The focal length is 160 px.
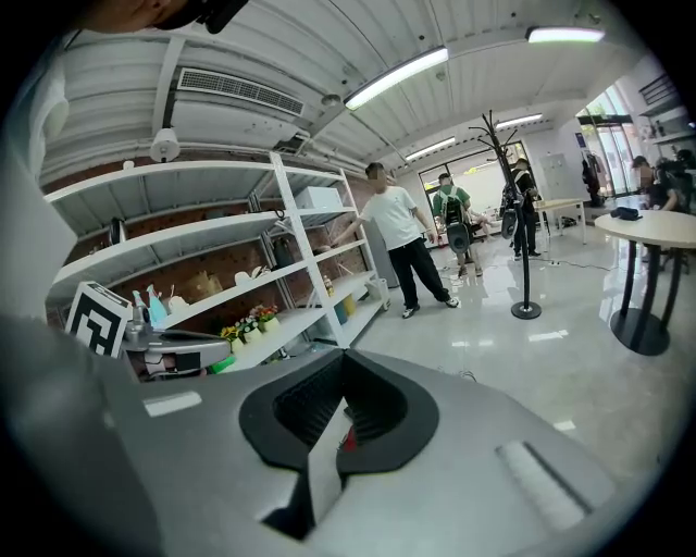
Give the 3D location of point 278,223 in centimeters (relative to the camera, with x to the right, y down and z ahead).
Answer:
(-59.0, -44.8, 133.1)

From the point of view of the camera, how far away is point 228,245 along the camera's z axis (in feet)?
4.177

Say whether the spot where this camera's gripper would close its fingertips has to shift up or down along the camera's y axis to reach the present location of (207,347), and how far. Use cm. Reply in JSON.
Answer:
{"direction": "down", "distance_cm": 3.1}

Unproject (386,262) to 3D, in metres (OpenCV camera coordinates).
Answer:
(0.680, -0.213, 2.760)

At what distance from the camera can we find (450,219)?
2.144m

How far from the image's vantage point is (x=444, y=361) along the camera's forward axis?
1.008 metres

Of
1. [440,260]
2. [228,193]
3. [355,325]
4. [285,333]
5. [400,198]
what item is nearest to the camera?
[285,333]

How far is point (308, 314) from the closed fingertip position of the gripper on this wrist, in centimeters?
124.5

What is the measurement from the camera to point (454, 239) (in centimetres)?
213.4

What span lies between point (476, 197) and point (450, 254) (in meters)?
1.966

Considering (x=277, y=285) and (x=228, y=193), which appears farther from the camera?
(x=277, y=285)

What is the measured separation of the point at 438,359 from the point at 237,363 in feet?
4.434

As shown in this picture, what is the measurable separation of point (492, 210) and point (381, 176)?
435.1 cm

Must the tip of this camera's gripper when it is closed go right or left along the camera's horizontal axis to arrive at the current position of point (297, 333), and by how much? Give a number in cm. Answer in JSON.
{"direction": "left", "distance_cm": 33.3}

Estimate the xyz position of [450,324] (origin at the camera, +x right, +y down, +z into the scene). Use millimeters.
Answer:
(981, 469, 1367)

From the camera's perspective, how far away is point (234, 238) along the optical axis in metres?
1.207

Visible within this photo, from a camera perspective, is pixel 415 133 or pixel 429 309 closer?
pixel 429 309

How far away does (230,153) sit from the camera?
135.8 centimetres

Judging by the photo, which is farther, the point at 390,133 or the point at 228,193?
the point at 390,133

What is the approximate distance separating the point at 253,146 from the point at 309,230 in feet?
4.065

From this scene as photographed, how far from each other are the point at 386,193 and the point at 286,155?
4.831ft

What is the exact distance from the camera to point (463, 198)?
1.966 meters

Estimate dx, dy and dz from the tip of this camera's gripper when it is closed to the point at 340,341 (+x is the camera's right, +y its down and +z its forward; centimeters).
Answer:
(-4.6, 52.5, 127.2)

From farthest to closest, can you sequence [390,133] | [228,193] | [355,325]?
[390,133] → [355,325] → [228,193]

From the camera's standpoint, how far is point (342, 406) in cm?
95.2

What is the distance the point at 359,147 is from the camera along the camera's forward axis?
9.289ft

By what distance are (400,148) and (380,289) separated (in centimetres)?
304.2
